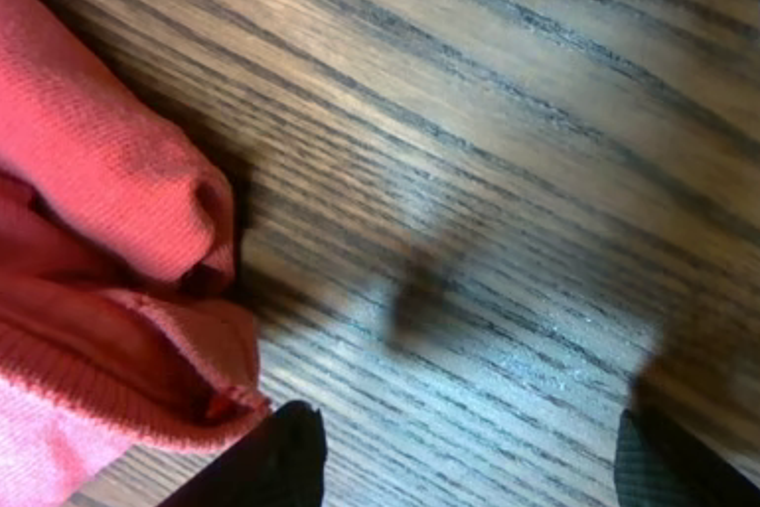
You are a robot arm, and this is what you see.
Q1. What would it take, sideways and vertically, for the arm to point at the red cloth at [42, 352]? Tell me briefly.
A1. I'd say 62 millimetres left and 13 millimetres up.

